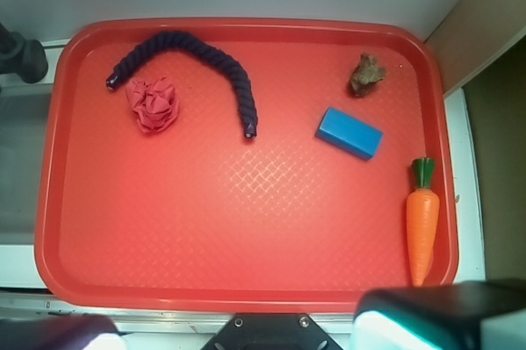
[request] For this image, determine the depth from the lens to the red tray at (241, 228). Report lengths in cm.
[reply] 30.0
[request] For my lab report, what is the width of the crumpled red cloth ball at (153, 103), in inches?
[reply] 1.8
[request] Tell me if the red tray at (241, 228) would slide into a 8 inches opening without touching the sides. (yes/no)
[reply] no
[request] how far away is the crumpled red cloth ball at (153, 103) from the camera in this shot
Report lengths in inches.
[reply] 11.5
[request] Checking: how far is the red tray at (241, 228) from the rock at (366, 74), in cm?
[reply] 19.9
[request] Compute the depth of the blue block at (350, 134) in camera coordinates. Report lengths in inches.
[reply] 11.8
